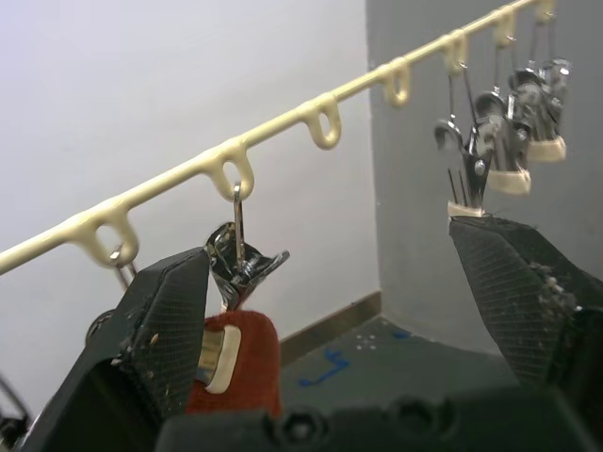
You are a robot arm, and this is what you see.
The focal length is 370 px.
Is the separation between the point at (513,326) and the camera under 6 centimetres? Yes or no? Answer: No
Figure out the depth difference between the point at (195,309) and the closer point at (587,313)
Round it. Write numbers in words. Answer: Three centimetres
Farther one, the point at (576,395) or the point at (197,286)? Answer: The point at (197,286)
What is the depth value of the point at (523,278)? Round it. Write numbers in words. Answer: Seven centimetres
Distance of the point at (151,387) relative to the point at (197,286)? Round it. Write numbers in words. Answer: Three centimetres
